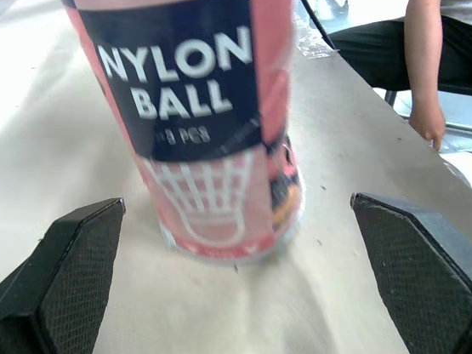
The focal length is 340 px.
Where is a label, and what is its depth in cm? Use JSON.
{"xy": [177, 59], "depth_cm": 7.3}
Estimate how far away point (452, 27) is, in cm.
86.1
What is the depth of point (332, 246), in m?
0.12
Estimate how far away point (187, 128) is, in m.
0.09
